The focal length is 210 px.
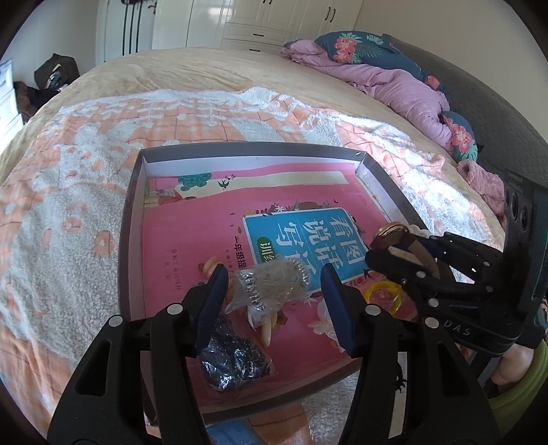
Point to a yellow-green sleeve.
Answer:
(524, 383)

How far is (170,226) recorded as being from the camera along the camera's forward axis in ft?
0.56

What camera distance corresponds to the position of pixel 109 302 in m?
0.12

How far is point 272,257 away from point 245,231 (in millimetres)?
32

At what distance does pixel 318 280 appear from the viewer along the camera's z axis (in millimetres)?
173

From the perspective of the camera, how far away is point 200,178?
0.704 feet

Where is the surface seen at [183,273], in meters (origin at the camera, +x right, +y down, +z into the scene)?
(-0.070, 0.042, 0.148)

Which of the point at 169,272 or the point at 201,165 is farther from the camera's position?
the point at 201,165

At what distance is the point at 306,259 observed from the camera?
0.597 feet

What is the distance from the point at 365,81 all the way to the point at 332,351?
1.32m

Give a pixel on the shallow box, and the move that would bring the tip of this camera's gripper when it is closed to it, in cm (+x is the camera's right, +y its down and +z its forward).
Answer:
(132, 219), offset (-11.3, -3.4, 1.1)

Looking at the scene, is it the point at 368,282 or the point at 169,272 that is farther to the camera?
the point at 368,282

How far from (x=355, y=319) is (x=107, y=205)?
22.6cm

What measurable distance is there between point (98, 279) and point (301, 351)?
16.9 cm

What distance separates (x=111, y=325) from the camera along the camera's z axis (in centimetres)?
5.7

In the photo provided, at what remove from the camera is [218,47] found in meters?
1.72

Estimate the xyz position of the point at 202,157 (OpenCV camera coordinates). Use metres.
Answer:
(-0.075, -0.064, 0.208)

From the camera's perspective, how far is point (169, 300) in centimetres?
13.2
